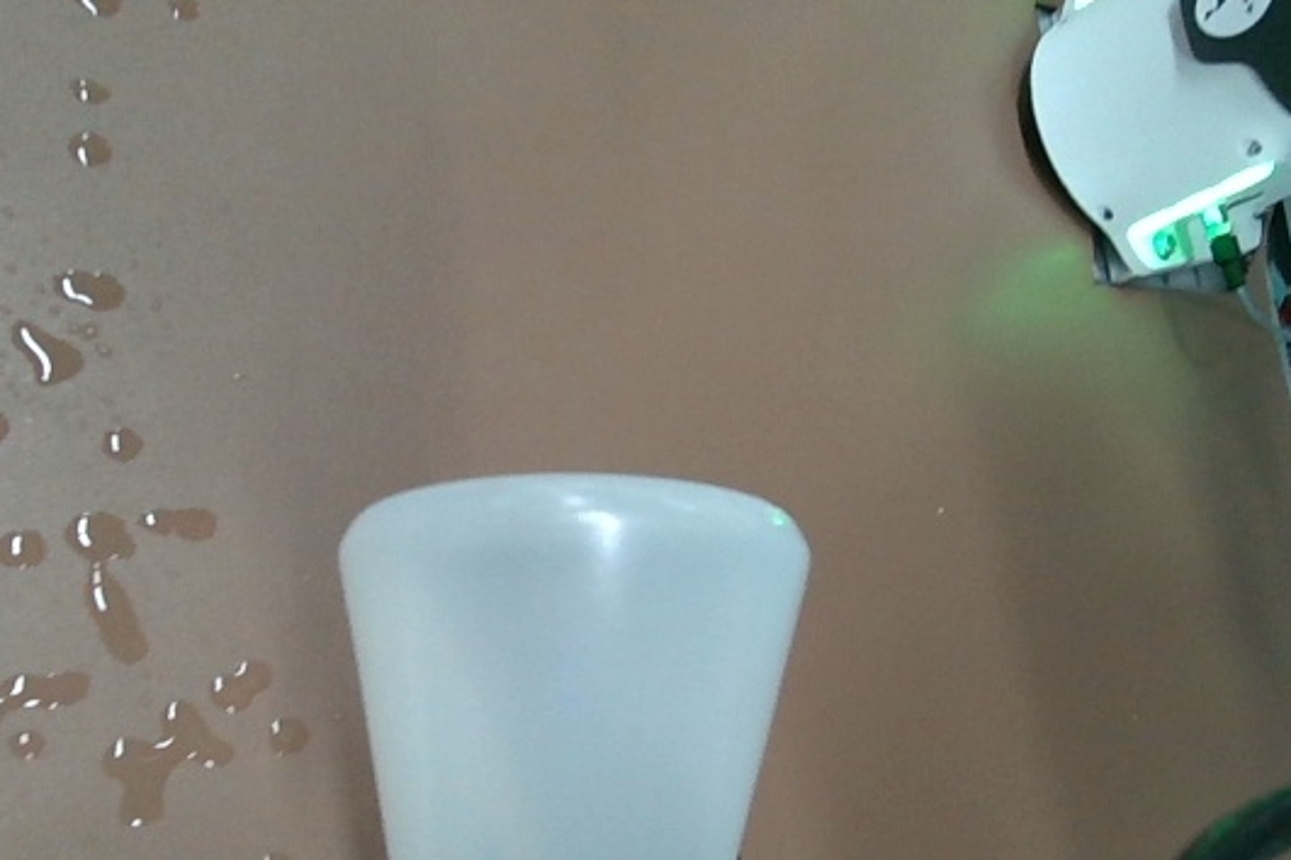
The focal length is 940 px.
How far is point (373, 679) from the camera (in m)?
0.128
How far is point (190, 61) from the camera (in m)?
0.323
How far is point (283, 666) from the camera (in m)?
0.305
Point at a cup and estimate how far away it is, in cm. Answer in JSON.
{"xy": [574, 637], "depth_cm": 11.4}
